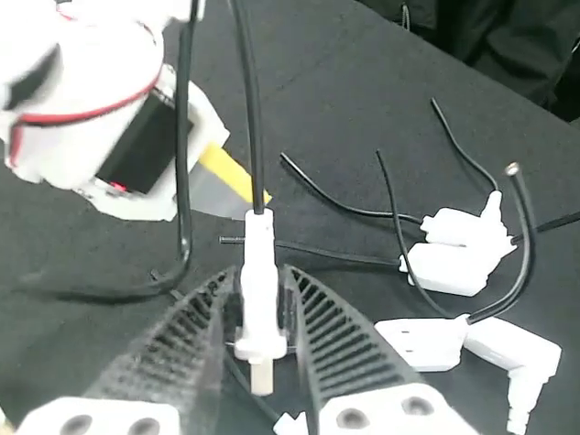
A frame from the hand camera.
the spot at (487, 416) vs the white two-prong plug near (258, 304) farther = The spot at (487, 416).
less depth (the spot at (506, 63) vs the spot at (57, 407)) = The spot at (57, 407).
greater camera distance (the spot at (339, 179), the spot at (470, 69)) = The spot at (470, 69).
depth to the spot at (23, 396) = 23.9 centimetres.
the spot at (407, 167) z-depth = 34.7 centimetres.
